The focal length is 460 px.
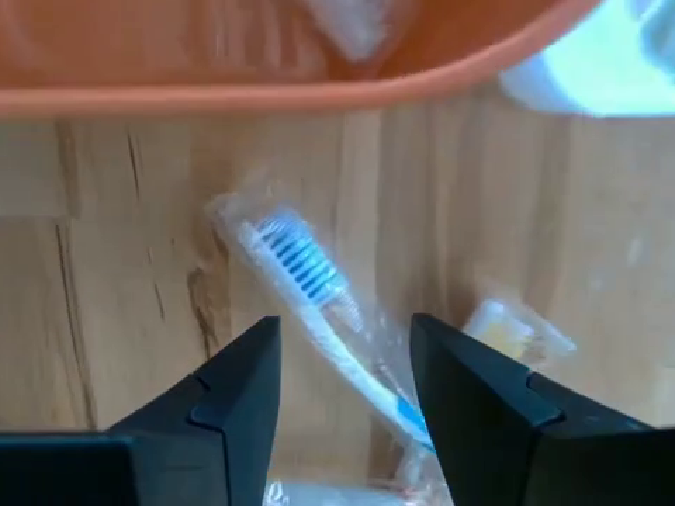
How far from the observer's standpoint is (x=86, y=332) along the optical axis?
0.446 ft

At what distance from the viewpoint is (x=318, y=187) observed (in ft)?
0.429

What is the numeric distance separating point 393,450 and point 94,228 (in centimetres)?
11.5

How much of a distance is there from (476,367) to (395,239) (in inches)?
2.45

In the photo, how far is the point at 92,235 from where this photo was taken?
0.131 meters

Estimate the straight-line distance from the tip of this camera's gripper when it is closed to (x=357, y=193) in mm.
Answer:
42

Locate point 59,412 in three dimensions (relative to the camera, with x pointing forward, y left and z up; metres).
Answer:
(0.140, 0.090, -0.052)

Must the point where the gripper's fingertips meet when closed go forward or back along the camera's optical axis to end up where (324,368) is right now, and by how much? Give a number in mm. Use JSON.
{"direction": "forward", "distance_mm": 31}

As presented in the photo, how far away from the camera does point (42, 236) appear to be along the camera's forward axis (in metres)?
0.130

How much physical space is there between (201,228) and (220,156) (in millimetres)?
22

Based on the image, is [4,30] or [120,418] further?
[120,418]

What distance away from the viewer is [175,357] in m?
0.138

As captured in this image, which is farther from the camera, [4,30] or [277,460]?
[277,460]

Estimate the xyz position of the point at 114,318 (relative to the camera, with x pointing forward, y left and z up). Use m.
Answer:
(0.136, 0.069, -0.020)

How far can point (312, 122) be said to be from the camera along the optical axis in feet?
0.419

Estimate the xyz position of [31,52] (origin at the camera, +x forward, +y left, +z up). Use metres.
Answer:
(0.114, 0.081, 0.053)

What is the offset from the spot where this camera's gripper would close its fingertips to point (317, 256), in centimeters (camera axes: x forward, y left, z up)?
(1.2, 0.9, 1.8)

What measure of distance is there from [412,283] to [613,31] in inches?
3.07

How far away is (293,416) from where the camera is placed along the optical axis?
0.470 ft

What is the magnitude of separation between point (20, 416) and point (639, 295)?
0.197m

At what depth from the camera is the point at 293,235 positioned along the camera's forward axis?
0.387 ft

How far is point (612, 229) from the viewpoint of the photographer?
136mm

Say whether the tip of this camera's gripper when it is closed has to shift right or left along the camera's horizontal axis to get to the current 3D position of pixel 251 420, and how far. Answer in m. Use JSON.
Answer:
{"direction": "left", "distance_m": 0.017}
